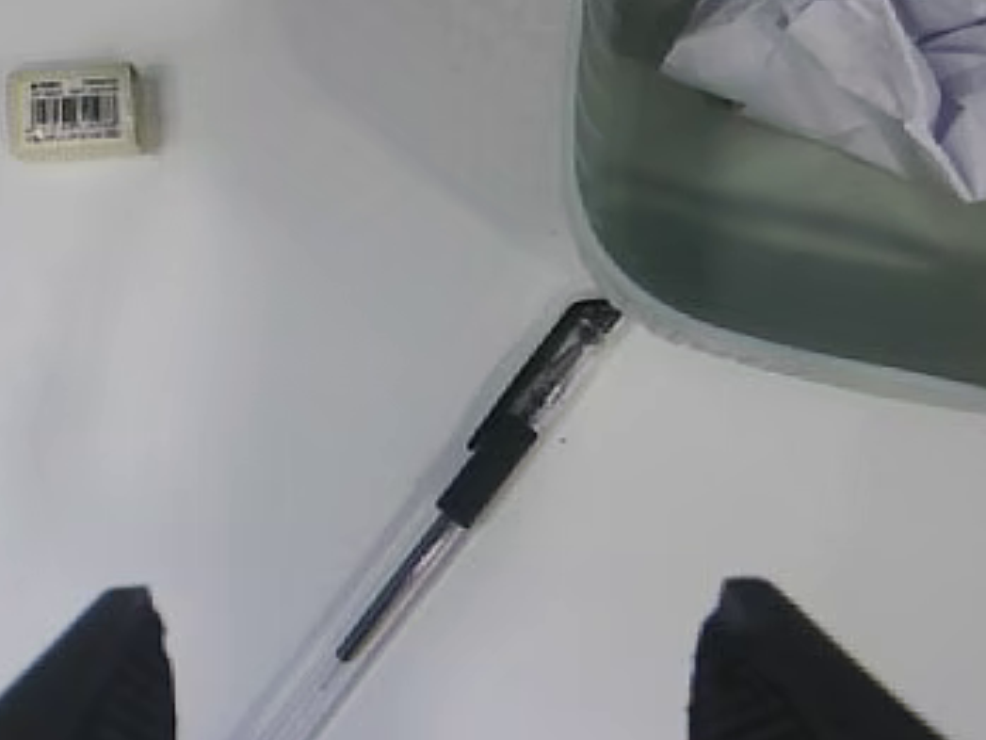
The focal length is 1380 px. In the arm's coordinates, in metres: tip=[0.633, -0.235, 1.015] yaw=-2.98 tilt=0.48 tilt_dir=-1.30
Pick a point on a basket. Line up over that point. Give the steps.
Basket: pixel (854, 289)
Going straight down, the gripper lands at: (457, 476)
Error right in the picture ~ 0.100 m
Error up in the picture ~ 0.047 m
Picture right, in the arm's axes = (cos(yaw), sin(yaw)) = (cos(-2.98), sin(-2.98)) = (-0.987, -0.161)
Picture up, in the arm's axes = (-sin(yaw), cos(yaw)) = (0.161, -0.987)
Move = error right * picture right + error up * picture up = 0.100 * (-0.987, -0.161) + 0.047 * (0.161, -0.987) = (-0.091, -0.062) m
Goal = tip + move = (0.633, -0.235) + (-0.091, -0.062) = (0.542, -0.297) m
Distance to move = sqrt((-0.091)**2 + (-0.062)**2) = 0.110 m
Already lined up (within 0.02 m)? 0.110 >= 0.02, so no
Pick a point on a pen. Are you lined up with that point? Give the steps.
Pen: pixel (430, 543)
Going straight down, the gripper lands at: (457, 476)
Error right in the picture ~ -0.007 m
Error up in the picture ~ -0.017 m
Picture right, in the arm's axes = (cos(yaw), sin(yaw)) = (cos(-2.98), sin(-2.98)) = (-0.987, -0.161)
Picture up, in the arm's axes = (-sin(yaw), cos(yaw)) = (0.161, -0.987)
Move = error right * picture right + error up * picture up = -0.007 * (-0.987, -0.161) + (-0.017) * (0.161, -0.987) = (0.004, 0.018) m
Goal = tip + move = (0.633, -0.235) + (0.004, 0.018) = (0.637, -0.217) m
Distance to move = sqrt(0.004**2 + 0.018**2) = 0.018 m
Lined up (within 0.02 m)? 0.018 < 0.02, so yes
